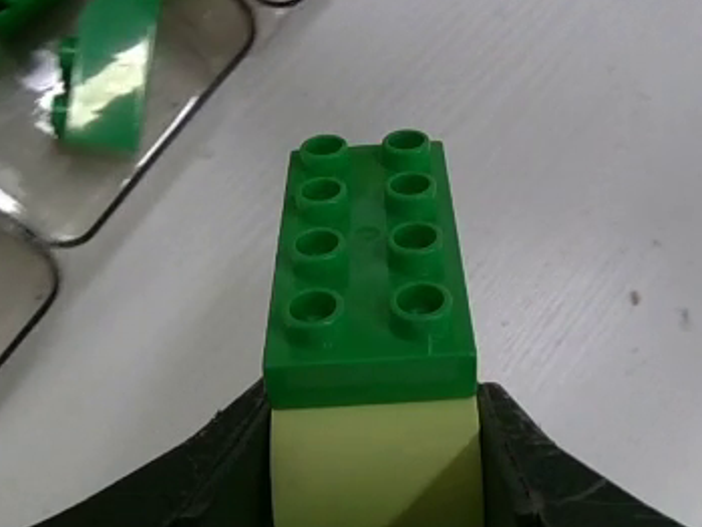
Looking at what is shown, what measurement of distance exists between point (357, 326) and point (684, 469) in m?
0.253

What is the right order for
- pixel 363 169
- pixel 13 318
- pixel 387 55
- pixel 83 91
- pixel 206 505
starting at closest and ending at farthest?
pixel 206 505, pixel 363 169, pixel 83 91, pixel 13 318, pixel 387 55

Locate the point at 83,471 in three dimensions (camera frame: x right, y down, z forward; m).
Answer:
(-0.083, 0.065, 0.248)

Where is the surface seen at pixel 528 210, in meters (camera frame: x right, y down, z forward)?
(0.067, -0.020, 0.294)

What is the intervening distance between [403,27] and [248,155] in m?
0.072

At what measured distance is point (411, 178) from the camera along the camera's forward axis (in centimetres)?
14.8

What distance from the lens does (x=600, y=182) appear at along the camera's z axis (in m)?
0.303

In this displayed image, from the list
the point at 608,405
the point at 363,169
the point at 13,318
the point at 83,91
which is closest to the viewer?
the point at 363,169

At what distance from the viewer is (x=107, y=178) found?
249 mm

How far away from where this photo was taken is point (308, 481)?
0.116m

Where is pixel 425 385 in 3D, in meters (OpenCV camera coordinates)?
(0.011, 0.018, 0.116)

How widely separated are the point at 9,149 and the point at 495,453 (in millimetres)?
190

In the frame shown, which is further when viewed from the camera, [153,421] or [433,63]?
[433,63]

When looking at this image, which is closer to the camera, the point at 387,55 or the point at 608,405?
the point at 387,55

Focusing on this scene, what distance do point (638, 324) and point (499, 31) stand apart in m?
0.127

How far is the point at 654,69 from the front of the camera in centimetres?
31.0

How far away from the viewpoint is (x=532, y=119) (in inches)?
11.58

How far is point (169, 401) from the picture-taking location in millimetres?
256

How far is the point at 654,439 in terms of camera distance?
0.312 m

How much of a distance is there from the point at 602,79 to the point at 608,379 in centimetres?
11.7

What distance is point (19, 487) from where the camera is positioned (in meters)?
0.243

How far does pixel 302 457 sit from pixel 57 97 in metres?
0.146
